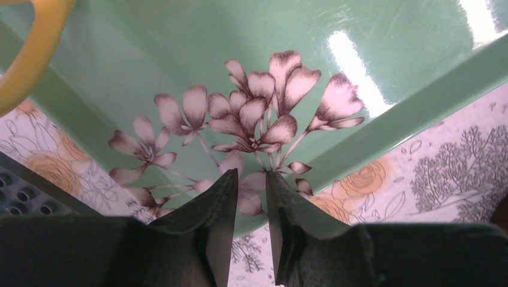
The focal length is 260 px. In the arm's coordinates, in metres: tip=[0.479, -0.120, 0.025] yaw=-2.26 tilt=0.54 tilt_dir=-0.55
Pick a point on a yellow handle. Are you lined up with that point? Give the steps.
Yellow handle: at (32, 54)
Going straight down, the gripper lands at: (253, 170)
Gap right in the image ~ -0.072 m
Gap up in the image ~ 0.067 m
Image right, in the arm's axes = (cos(yaw), sin(yaw)) = (cos(-2.26), sin(-2.26)) = (-0.636, -0.772)
Image up, in the arm's axes = (-sin(yaw), cos(yaw)) = (0.772, -0.636)
Move = gap right * image right + gap up * image up = -0.072 * (-0.636, -0.772) + 0.067 * (0.772, -0.636) = (0.098, 0.013) m
Target = tip + move = (0.479, -0.120) + (0.098, 0.013) = (0.577, -0.107) m
Distance to move = sqrt(0.098**2 + 0.013**2) = 0.099 m
Lined up (within 0.02 m)? 0.099 >= 0.02, so no
